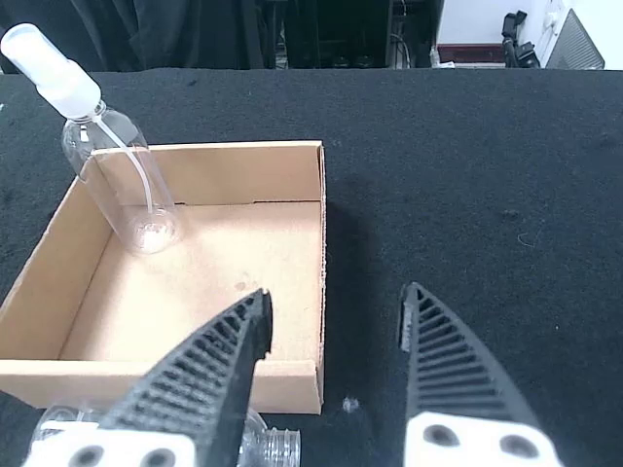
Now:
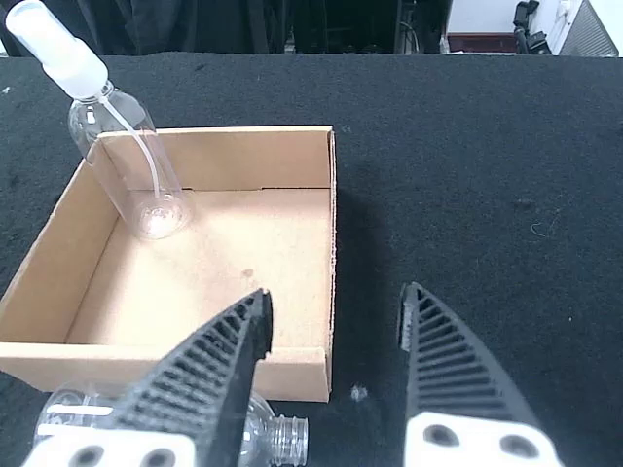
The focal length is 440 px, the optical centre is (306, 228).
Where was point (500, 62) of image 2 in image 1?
[486, 76]
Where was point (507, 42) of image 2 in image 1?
[496, 52]
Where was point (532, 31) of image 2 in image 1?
[521, 42]
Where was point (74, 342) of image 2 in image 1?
[68, 359]
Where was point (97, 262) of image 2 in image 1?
[91, 277]
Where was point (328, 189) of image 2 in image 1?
[318, 202]
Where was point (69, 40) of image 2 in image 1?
[62, 62]
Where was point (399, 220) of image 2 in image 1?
[389, 232]
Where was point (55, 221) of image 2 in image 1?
[49, 237]
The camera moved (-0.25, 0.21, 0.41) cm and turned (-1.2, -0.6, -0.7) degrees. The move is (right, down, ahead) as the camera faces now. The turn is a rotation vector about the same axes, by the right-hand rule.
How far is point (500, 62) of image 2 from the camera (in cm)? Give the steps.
In image 1: (486, 76)
Lens distortion: small
With the camera's turn undone = (486, 76) rotated by (1.2, 0.6, 0.7) degrees = (495, 67)
Parallax in x = 495 - 500 = -5 px, too small to triangulate
Estimated depth ≈ 35.5 cm
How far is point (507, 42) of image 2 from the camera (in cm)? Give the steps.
In image 1: (496, 52)
Lens distortion: small
With the camera's turn undone = (496, 52) rotated by (1.2, 0.6, 0.7) degrees = (505, 43)
Parallax in x = 505 - 507 = -2 px, too small to triangulate
Estimated depth ≈ 120.7 cm
